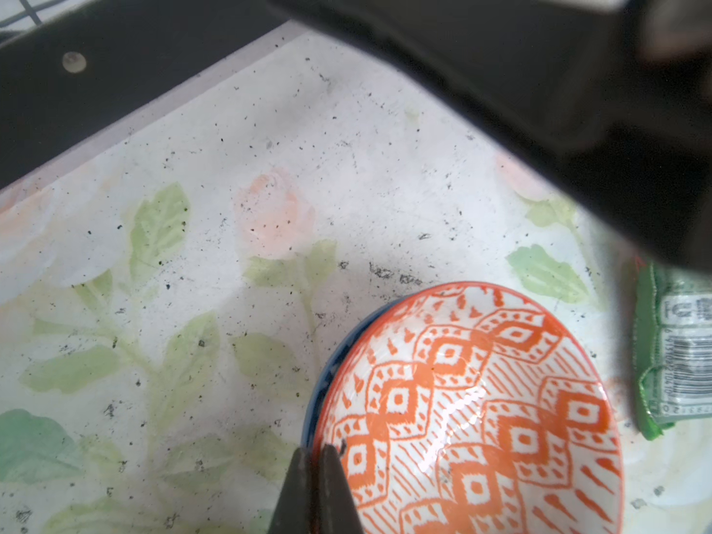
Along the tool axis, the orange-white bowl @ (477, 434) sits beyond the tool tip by 4.1 centimetres.
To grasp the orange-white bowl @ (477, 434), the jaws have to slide right.
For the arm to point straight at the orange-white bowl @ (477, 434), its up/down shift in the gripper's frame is 3.7 centimetres down.
